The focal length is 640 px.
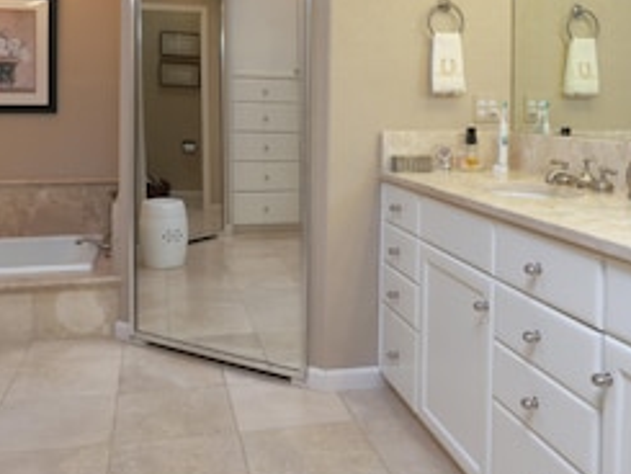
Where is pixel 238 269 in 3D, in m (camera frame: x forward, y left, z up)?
(3.00, 0.35, -0.12)

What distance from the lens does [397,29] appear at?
8.11 ft

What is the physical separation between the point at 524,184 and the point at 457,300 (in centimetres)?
53

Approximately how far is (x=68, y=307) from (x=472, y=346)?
217 cm

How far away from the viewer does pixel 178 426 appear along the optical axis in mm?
2424

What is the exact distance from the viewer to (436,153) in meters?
2.59

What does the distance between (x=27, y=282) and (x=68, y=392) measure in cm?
79

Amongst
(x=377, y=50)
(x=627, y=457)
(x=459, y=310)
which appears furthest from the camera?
(x=377, y=50)

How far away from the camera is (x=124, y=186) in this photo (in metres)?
3.12

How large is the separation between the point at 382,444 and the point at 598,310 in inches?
45.6

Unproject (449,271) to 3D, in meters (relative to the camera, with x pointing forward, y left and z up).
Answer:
(2.01, -0.41, -0.09)

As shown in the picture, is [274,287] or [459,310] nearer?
[459,310]

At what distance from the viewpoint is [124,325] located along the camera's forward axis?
3.31 metres

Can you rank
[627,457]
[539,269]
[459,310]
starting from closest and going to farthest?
[627,457] → [539,269] → [459,310]

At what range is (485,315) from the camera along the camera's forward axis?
1.81 meters

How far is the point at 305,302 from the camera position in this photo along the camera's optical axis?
2.73 metres

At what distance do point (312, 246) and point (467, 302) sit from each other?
881 millimetres

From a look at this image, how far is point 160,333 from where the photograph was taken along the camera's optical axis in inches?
126

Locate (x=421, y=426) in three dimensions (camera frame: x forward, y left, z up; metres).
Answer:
(2.42, -0.38, -0.64)

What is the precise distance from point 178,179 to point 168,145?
6.5 inches

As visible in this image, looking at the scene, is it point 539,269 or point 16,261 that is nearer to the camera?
point 539,269

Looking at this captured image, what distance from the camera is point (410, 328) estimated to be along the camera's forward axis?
2.34 m

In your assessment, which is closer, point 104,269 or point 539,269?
point 539,269
